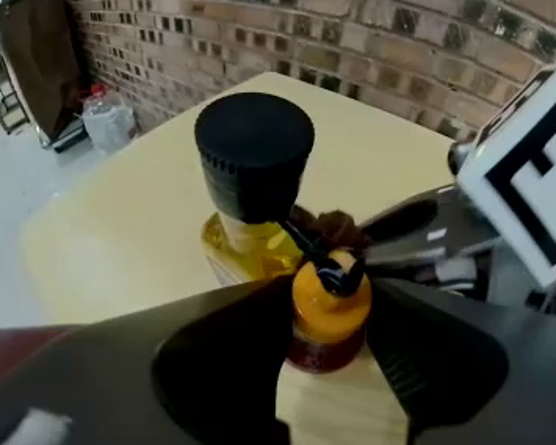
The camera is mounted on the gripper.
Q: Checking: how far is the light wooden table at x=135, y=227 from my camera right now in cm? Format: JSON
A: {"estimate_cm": 27.7}
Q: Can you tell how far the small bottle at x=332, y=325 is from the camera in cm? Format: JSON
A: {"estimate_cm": 9.0}
